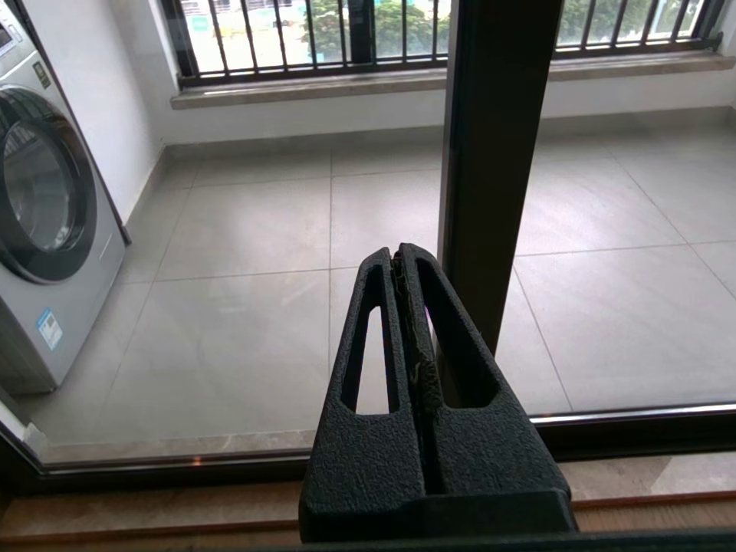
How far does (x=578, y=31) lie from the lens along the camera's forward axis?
228.1 cm

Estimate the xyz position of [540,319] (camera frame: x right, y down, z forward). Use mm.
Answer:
(572, 145, 1653)

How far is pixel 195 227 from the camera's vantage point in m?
1.99

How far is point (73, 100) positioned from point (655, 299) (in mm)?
2028

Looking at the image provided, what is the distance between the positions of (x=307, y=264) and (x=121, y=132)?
905 millimetres

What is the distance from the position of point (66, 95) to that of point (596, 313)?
185.3 cm

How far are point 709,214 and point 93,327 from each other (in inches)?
90.25

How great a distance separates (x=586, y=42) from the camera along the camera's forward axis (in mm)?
2304

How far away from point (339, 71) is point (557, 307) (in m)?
1.57

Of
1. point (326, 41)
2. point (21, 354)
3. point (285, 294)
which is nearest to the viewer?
point (21, 354)

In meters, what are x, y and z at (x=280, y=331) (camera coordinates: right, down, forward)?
(-0.287, 0.183, 1.614)

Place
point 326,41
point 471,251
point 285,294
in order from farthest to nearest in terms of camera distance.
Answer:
point 326,41, point 285,294, point 471,251

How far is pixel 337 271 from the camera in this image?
1822mm

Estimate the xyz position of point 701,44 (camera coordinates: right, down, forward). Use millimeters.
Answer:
(1530, -1064, 2282)

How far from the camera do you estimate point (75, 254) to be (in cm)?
144.5

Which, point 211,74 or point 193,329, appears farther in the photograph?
point 211,74

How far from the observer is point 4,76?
1179 millimetres

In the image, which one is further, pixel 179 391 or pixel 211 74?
pixel 211 74

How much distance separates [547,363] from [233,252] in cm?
118.1

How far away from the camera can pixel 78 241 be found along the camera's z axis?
1.46m

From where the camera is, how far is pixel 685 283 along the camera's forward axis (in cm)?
170.8

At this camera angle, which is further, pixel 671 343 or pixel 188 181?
pixel 188 181

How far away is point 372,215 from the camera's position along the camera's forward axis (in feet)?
6.70
